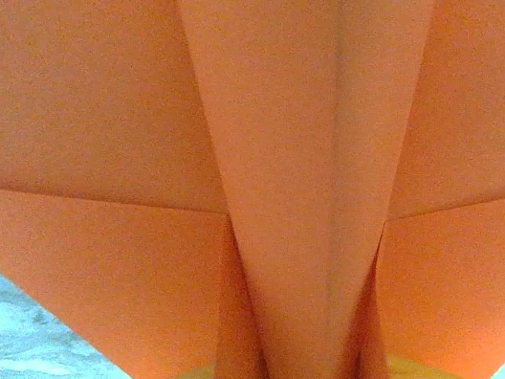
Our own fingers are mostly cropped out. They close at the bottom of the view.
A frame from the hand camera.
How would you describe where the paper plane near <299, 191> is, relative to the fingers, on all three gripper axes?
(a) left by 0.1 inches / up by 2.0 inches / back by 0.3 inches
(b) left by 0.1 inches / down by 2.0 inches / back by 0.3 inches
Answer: a
